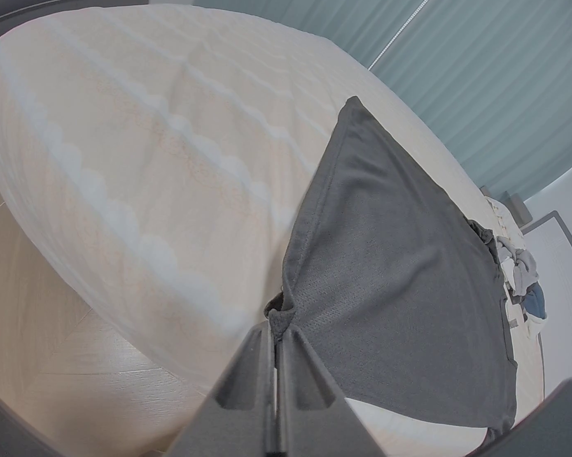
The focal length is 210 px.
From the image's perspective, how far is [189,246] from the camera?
105 millimetres

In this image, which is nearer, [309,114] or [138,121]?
[138,121]

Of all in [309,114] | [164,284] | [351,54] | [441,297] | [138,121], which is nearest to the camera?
[164,284]

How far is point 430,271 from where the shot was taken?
20.8cm

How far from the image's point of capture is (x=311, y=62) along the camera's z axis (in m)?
0.416

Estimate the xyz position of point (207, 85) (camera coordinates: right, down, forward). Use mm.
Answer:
(-76, -140, 175)

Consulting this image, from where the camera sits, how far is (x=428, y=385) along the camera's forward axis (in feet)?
0.455

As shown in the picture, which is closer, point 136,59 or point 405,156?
point 136,59

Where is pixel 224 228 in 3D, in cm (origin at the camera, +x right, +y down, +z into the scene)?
(-3.5, 0.0, 11.9)

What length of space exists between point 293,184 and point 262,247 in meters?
0.064

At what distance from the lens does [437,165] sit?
21.36 inches

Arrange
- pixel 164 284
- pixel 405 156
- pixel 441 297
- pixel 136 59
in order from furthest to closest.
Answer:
1. pixel 405 156
2. pixel 441 297
3. pixel 136 59
4. pixel 164 284

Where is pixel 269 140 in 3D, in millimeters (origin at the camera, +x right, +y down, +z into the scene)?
(-14, -78, 179)

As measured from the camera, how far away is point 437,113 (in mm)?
1203

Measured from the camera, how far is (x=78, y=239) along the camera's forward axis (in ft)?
0.293

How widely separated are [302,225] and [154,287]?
97mm

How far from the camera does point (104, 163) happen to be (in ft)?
0.312

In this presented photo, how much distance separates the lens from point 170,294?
0.096 metres

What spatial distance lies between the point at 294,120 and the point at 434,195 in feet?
0.953

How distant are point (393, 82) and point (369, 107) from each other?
1183mm

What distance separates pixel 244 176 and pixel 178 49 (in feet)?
0.667

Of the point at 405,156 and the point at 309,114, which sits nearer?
the point at 309,114

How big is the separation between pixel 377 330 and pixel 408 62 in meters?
1.674
